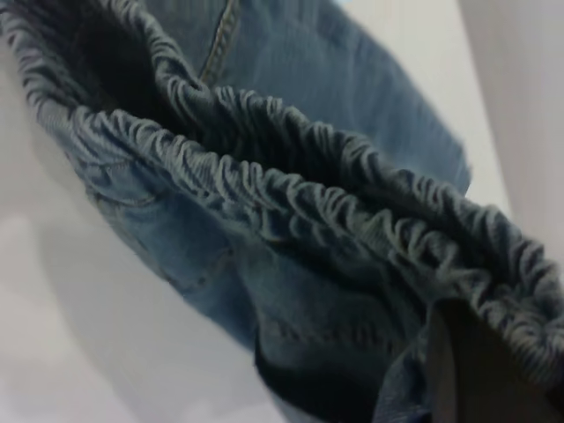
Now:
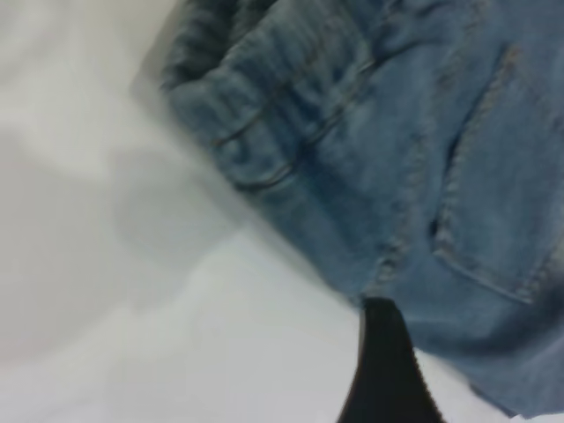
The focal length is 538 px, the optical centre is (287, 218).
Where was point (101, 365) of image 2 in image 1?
out of view
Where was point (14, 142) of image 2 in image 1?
out of view
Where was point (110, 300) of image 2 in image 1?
out of view
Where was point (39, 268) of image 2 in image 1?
out of view
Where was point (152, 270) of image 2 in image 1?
out of view
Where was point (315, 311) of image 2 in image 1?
[63, 207]
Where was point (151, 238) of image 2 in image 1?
out of view
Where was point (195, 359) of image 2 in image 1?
out of view
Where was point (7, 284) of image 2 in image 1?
out of view
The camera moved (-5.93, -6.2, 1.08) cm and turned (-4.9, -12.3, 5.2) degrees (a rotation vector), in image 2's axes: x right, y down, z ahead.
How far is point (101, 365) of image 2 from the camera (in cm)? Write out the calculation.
In image 1: out of view, so can't triangulate
Depth ≈ 18.7 cm
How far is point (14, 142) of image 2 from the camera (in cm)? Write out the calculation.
In image 1: out of view, so can't triangulate
Depth ≈ 15.9 cm
